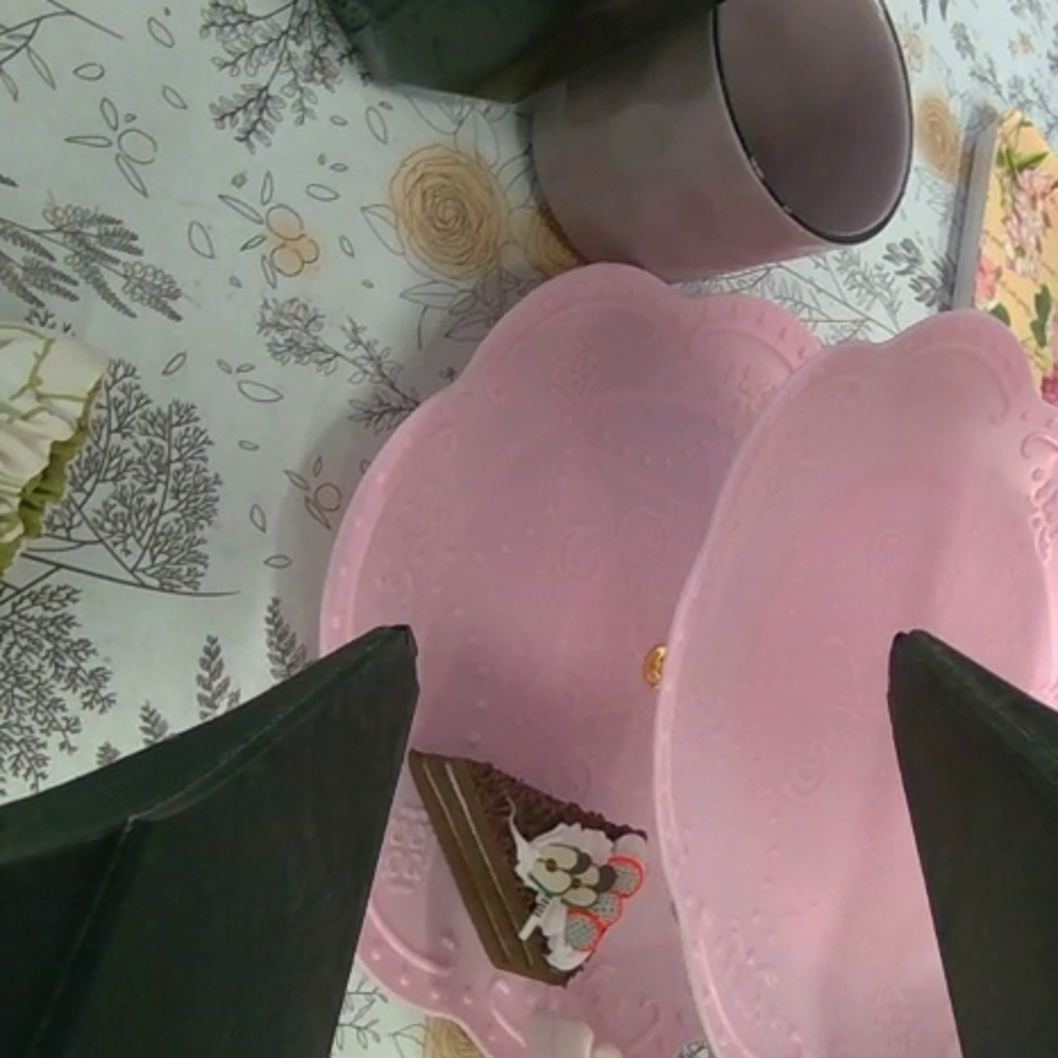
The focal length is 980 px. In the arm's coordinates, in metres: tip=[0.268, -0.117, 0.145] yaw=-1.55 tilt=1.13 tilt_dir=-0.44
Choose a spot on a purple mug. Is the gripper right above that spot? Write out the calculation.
Purple mug: at (720, 148)
Where the gripper would land: (290, 622)
Error right in the image ≈ 0.075 m
Error up in the image ≈ 0.120 m
Image right, in the arm's axes = (cos(yaw), sin(yaw)) = (cos(-1.55), sin(-1.55)) = (0.021, -1.000)
Image up, in the arm's axes = (-sin(yaw), cos(yaw)) = (1.000, 0.021)
Move = error right * image right + error up * image up = 0.075 * (0.021, -1.000) + 0.120 * (1.000, 0.021) = (0.122, -0.072) m
New position = tip + move = (0.268, -0.117) + (0.122, -0.072) = (0.390, -0.189) m
Distance to move = sqrt(0.122^2 + (-0.072)^2) = 0.142 m
Lined up (within 0.02 m)? 0.142 >= 0.02, so no
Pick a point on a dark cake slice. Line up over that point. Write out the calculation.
Dark cake slice: at (480, 798)
Where the gripper would land: (290, 622)
Error right in the image ≈ 0.037 m
Error up in the image ≈ -0.045 m
Image right, in the arm's axes = (cos(yaw), sin(yaw)) = (cos(-1.55), sin(-1.55)) = (0.021, -1.000)
Image up, in the arm's axes = (-sin(yaw), cos(yaw)) = (1.000, 0.021)
Move = error right * image right + error up * image up = 0.037 * (0.021, -1.000) + (-0.045) * (1.000, 0.021) = (-0.044, -0.038) m
New position = tip + move = (0.268, -0.117) + (-0.044, -0.038) = (0.224, -0.155) m
Distance to move = sqrt((-0.044)^2 + (-0.038)^2) = 0.058 m
Lined up before moving (within 0.02 m)? 0.058 >= 0.02, so no
